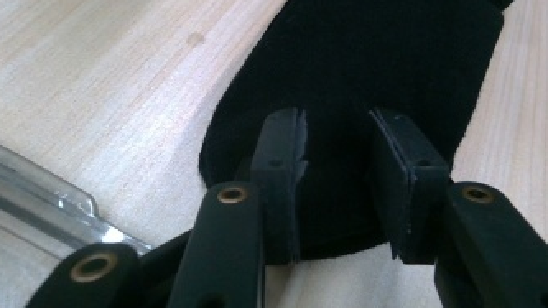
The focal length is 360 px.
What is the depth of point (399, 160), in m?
0.076
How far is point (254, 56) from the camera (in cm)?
11.1
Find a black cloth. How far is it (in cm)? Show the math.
Pixel: (379, 38)
Opposite edges: (280, 14), (460, 140)
Size in the image = sqrt((460 - 280)^2 + (140 - 14)^2) = 220 px
Physical size: about 7.9 cm
Distance from the camera = focal length * physical size / size in the image = 360 * 7.9 / 220 = 12.9 cm
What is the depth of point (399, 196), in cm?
7.5
